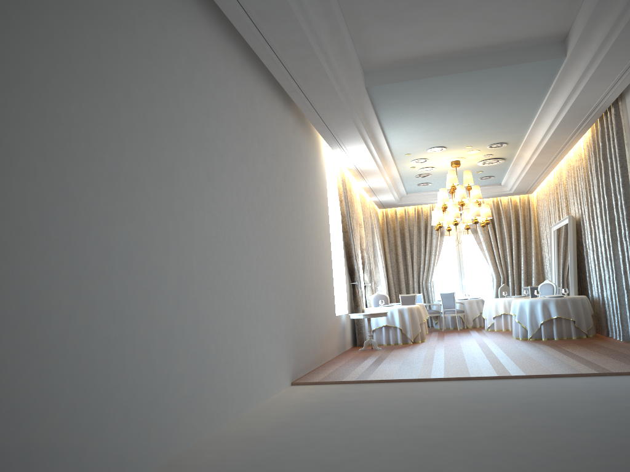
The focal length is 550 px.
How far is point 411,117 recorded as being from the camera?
33.0 ft

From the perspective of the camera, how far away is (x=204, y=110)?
5401 millimetres

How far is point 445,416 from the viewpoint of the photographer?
498cm

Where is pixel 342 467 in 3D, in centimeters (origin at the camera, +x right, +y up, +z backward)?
(19, -156, -366)

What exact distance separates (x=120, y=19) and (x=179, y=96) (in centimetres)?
94

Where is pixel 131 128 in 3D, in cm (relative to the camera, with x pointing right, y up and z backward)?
(-136, 80, -405)

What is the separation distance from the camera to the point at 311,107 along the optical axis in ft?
27.6

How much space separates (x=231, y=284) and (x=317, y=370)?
3390 millimetres

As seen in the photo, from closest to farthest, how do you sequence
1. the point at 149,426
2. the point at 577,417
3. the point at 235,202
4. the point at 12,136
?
the point at 12,136 → the point at 149,426 → the point at 577,417 → the point at 235,202

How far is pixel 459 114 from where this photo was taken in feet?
33.0

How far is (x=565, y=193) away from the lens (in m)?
13.6

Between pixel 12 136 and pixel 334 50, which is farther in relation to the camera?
pixel 334 50

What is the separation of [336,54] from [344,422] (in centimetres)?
458

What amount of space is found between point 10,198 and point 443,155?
1124 centimetres

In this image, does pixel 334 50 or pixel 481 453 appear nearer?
pixel 481 453

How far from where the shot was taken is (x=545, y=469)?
3352mm

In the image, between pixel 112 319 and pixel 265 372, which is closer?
pixel 112 319

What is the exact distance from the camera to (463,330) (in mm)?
15361

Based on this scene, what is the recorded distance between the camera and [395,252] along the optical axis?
61.1 feet

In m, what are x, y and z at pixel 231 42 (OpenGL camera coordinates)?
(-0.97, 2.25, -6.35)

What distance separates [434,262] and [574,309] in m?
7.01

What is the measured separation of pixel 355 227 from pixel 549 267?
6.92 metres

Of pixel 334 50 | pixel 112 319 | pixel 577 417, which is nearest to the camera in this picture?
pixel 112 319
